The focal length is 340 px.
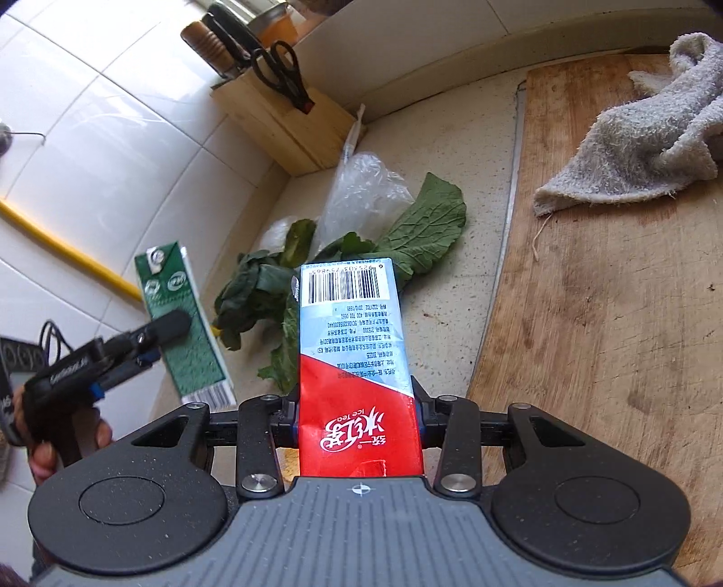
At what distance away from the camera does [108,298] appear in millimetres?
384

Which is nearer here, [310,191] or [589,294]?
[589,294]

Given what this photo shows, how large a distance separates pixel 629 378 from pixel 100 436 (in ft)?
1.062

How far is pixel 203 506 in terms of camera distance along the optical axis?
4.8 cm

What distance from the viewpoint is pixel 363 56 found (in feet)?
1.241

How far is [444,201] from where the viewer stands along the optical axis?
263 mm

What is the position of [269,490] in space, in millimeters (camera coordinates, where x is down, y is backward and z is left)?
(36, -56, 19)

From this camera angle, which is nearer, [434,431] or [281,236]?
[434,431]

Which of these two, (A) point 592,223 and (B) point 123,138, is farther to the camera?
(B) point 123,138

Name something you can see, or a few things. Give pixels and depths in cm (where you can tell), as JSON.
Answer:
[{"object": "leaves", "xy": [362, 253]}, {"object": "milk carton", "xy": [197, 360], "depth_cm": 20.6}, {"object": "clear plastic bag", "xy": [362, 190]}, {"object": "iced tea carton", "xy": [355, 361], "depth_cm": 10.2}]

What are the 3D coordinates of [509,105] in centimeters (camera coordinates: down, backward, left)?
(-21.0, -28.5, -15.0)

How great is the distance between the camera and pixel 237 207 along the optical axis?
0.537 m

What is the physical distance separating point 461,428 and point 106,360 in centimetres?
18.9

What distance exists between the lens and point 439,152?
1.065 ft

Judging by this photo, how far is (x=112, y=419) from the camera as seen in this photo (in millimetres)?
372

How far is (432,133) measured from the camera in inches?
13.83

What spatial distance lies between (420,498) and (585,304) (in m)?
0.139

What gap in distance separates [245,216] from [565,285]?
0.513m
